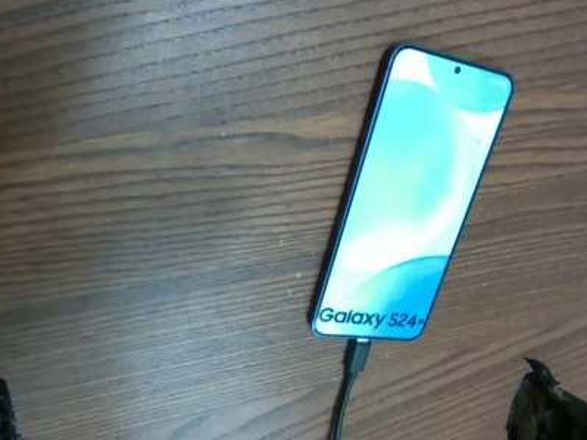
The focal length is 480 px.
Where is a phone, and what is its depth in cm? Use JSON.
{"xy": [442, 96], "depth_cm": 23.6}
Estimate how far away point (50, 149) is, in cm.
20.3
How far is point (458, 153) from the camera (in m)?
0.250
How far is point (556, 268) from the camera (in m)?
0.316
